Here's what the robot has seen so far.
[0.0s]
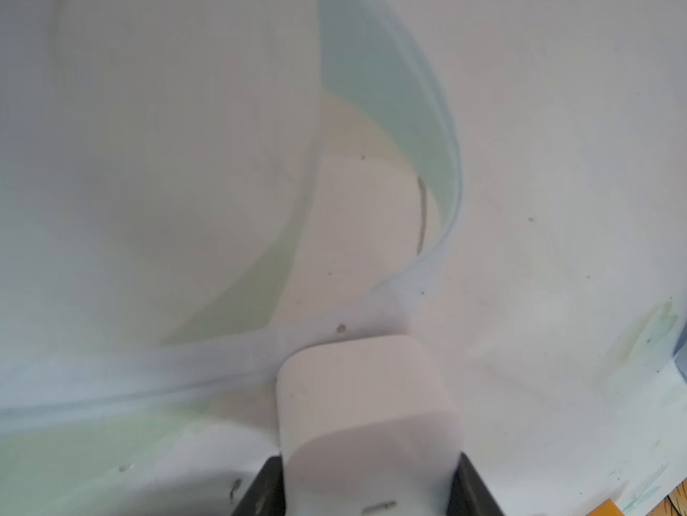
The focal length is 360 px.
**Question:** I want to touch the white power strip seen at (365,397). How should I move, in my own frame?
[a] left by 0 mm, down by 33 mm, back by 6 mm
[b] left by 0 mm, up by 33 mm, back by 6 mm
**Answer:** [b] left by 0 mm, up by 33 mm, back by 6 mm

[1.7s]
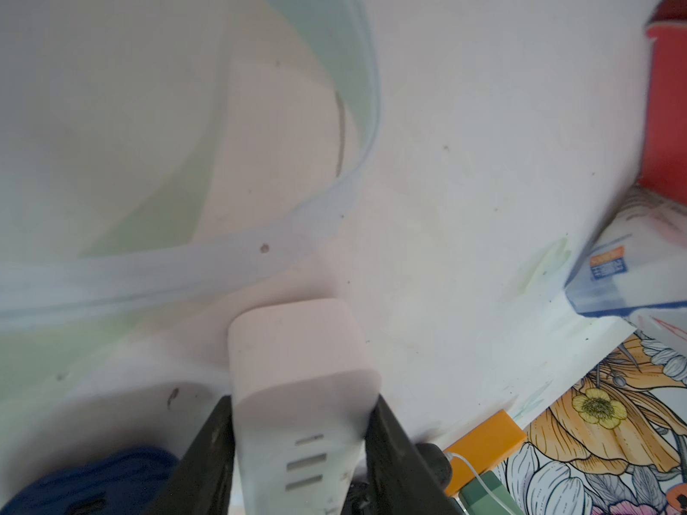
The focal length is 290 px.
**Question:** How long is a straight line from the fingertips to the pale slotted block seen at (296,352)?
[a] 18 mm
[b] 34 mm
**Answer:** [b] 34 mm

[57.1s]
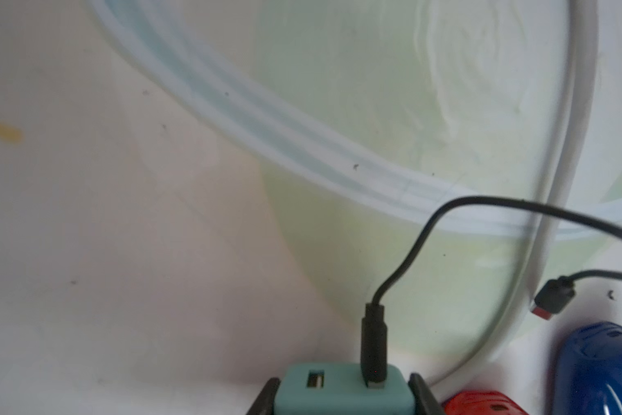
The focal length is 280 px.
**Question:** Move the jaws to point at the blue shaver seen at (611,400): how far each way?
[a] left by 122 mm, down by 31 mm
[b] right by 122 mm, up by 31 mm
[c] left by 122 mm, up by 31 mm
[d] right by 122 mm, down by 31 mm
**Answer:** [d] right by 122 mm, down by 31 mm

